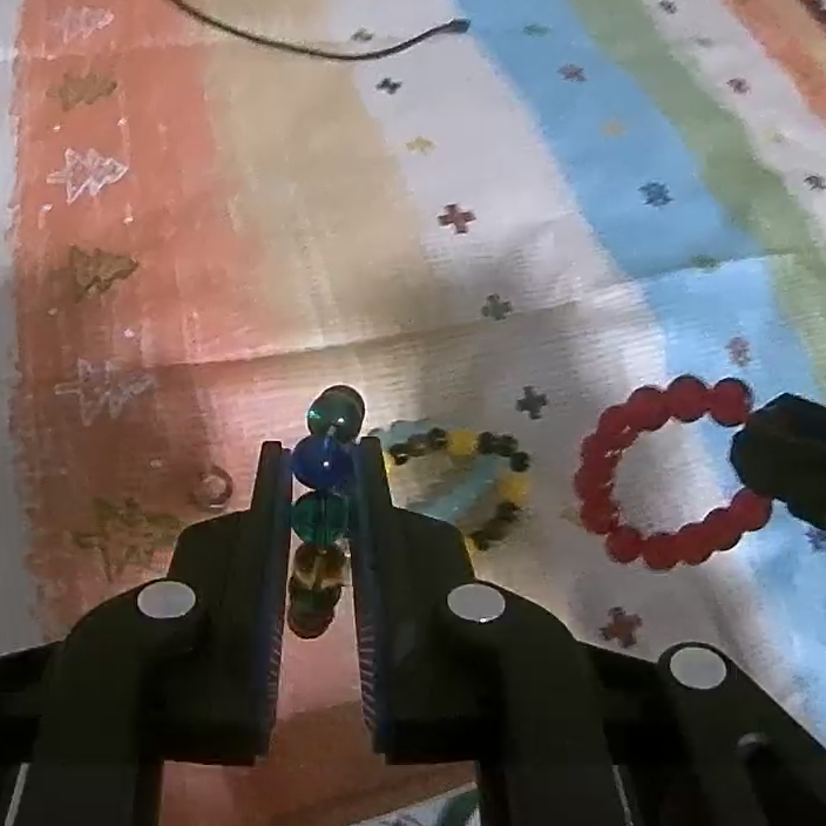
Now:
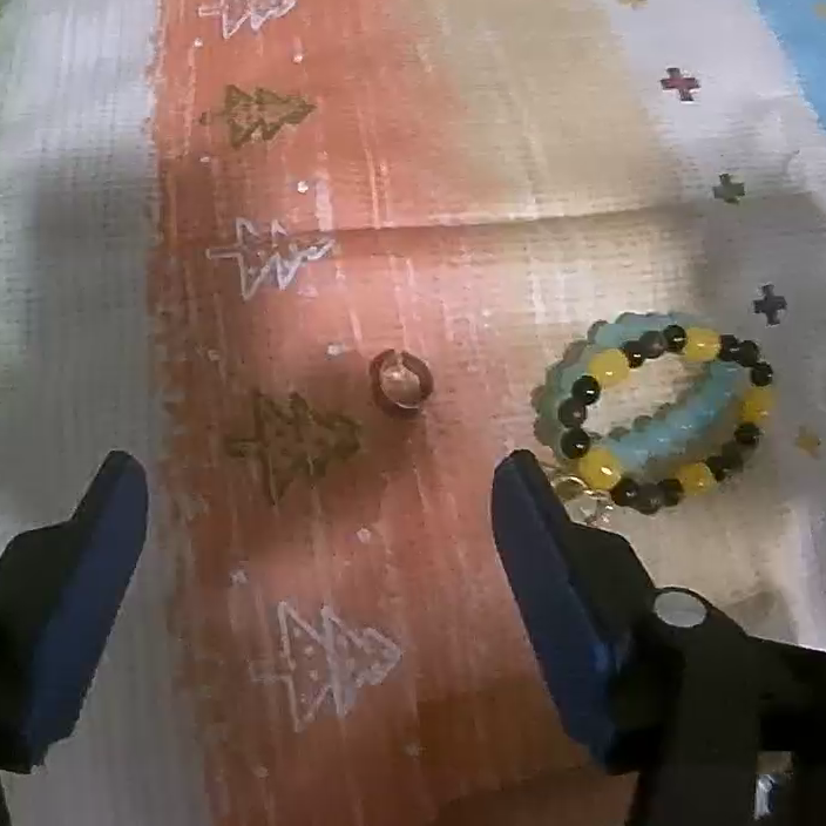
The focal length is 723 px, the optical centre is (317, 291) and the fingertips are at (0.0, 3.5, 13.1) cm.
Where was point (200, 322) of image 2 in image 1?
[52, 444]
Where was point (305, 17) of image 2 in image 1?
[135, 182]
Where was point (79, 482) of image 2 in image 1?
out of view
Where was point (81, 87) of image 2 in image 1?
out of view
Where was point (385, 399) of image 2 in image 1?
[197, 501]
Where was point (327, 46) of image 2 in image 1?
[153, 207]
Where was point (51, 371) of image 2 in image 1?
out of view
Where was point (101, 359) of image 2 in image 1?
out of view
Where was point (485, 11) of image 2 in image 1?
[289, 166]
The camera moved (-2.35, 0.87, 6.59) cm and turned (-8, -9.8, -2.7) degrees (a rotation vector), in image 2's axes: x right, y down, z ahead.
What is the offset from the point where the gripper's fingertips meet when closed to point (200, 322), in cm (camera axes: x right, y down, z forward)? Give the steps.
In image 1: (52, 444)
Lens distortion: too large to triangulate
Depth ≈ 23.5 cm
Right of the camera = (x − centre x) × depth ÷ focal length = (200 − 317) × 23.5 ÷ 723 = -3.8 cm
Down from the camera = (y − centre y) × depth ÷ focal length = (322 − 291) × 23.5 ÷ 723 = 1.0 cm
From the fingertips = (right, down, depth) − fingertips = (-3.8, 1.0, 23.5) − (0.0, 3.5, 13.1) = (-3.8, -2.5, 10.4) cm
Would the fingertips close on that exact spot? no
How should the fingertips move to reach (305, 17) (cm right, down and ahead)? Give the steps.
In image 1: (135, 182)
Lens distortion: too large to triangulate
Depth ≈ 30.3 cm
Right of the camera ≈ -0.5 cm
Down from the camera ≈ -12.1 cm
From the fingertips = (right, down, depth) − fingertips = (-0.5, -12.1, 30.3) − (0.0, 3.5, 13.1) = (-0.5, -15.6, 17.2) cm
Would the fingertips close on that exact spot? no
